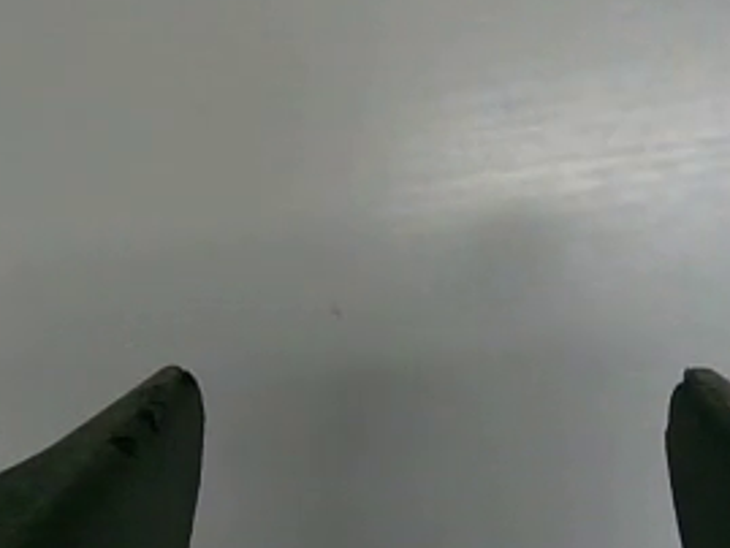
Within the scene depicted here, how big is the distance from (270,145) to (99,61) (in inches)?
2.17

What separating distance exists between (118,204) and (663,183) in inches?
6.05

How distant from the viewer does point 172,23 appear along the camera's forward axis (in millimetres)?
305

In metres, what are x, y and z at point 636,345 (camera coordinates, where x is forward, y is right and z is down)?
(0.291, 0.075, 0.020)

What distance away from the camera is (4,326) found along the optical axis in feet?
1.033

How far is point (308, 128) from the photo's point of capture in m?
0.301

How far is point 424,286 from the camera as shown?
0.298 meters

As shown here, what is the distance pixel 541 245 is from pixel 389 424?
2.58 inches

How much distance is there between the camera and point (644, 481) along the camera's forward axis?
29.2 centimetres

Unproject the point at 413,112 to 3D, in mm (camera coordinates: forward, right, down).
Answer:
(297, 14, -45)

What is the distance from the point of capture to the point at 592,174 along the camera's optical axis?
0.955 ft

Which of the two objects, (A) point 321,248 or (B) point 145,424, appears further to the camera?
(A) point 321,248

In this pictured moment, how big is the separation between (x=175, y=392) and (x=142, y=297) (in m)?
0.179

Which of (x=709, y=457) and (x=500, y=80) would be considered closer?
(x=709, y=457)

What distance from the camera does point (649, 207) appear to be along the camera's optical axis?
289mm

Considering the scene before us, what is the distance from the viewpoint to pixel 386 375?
30.1cm

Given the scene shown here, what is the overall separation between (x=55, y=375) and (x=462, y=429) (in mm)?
117

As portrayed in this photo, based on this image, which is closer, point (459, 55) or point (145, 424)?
point (145, 424)

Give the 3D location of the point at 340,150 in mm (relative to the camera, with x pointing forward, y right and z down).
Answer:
(300, -7, -35)

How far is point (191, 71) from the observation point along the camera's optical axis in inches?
12.01

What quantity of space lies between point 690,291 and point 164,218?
149 millimetres
